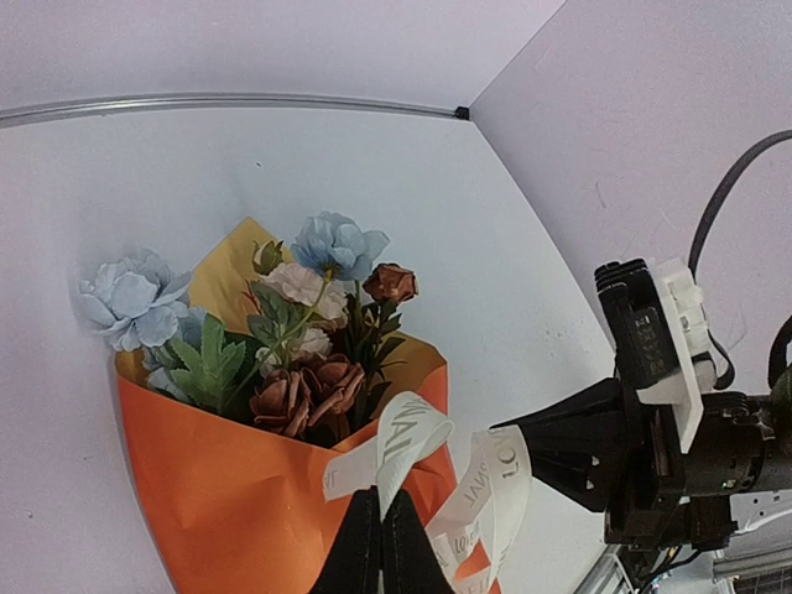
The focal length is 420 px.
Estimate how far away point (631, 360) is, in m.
0.157
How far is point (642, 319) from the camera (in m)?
0.147
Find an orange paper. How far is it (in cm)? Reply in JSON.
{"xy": [243, 522], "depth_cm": 23.0}
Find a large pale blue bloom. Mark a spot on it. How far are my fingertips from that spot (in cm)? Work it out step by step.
Where the fingertips would meet: pixel (386, 502), depth ≈ 9.4 cm
Large pale blue bloom: pixel (331, 244), depth ≈ 27.7 cm
Forward = object depth - fingertip depth = 27.7 - 9.4 = 18.3 cm
Right of the fingertips ≈ -3.6 cm
Down from the fingertips ≈ -8.2 cm
Distance = √(forward² + right² + down²) = √(18.3² + (-3.6)² + (-8.2)²) = 20.4 cm
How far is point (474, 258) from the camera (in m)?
0.550
